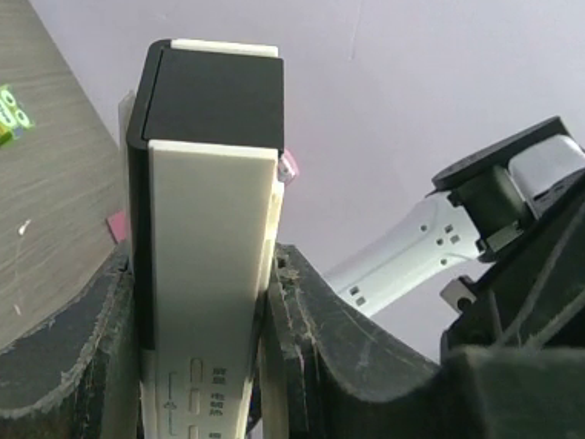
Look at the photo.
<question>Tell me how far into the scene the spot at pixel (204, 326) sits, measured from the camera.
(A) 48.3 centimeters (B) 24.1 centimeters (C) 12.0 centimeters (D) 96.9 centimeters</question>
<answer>(C)</answer>
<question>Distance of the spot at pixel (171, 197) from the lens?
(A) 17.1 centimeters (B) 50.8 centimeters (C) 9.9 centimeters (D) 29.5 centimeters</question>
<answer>(C)</answer>
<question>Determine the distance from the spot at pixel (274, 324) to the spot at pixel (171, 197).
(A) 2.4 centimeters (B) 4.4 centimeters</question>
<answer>(A)</answer>
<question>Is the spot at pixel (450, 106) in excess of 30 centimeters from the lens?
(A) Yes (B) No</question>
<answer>(A)</answer>
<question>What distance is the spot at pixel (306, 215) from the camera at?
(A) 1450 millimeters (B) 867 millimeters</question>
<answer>(B)</answer>
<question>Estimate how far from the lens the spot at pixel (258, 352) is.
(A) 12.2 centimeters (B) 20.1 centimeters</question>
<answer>(A)</answer>
